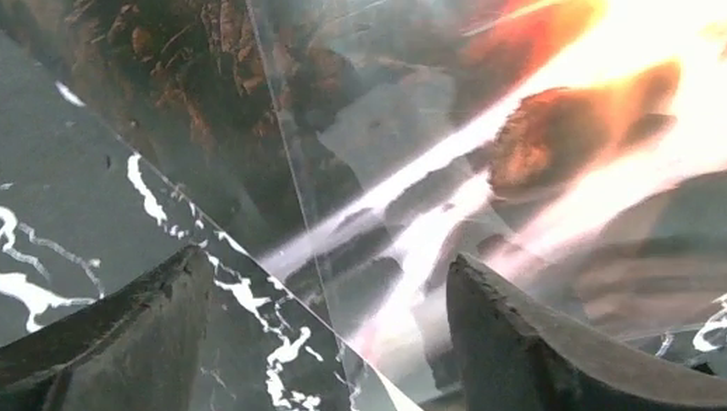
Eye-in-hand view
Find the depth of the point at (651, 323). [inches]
Somewhere near 12.3 inches.

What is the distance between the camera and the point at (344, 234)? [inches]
8.4 inches, roughly.

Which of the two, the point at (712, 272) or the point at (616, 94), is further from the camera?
The more distant is the point at (712, 272).

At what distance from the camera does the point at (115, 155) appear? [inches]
Somewhere near 6.7 inches.

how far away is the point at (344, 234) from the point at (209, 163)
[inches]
Close to 2.2 inches.

